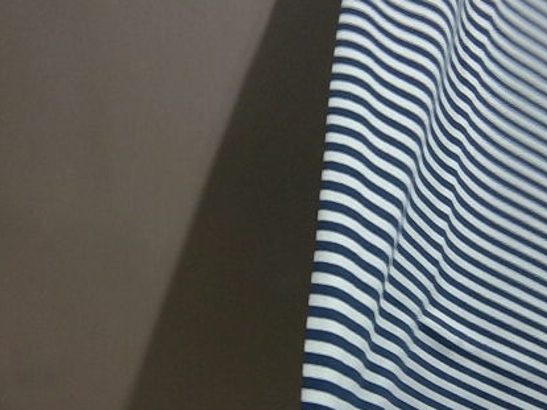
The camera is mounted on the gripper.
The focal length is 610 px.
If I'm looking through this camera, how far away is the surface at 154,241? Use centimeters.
24.8 centimeters
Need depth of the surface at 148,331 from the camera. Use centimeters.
24.1 centimeters
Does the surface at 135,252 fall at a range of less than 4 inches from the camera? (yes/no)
no
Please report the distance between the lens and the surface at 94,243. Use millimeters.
243 millimeters
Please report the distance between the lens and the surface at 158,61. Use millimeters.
259 millimeters
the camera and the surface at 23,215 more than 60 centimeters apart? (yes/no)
no
